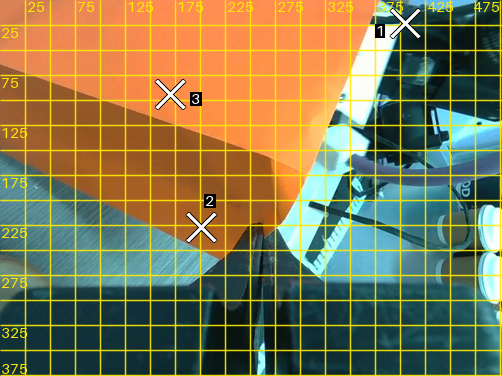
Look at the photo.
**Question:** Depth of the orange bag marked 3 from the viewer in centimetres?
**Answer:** Roughly 12.6 centimetres

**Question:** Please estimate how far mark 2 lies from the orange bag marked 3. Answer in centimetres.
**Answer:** Roughly 7.0 centimetres

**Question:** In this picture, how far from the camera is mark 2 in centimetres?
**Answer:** Roughly 17.0 centimetres

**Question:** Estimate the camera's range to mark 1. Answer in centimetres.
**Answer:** Roughly 18.5 centimetres

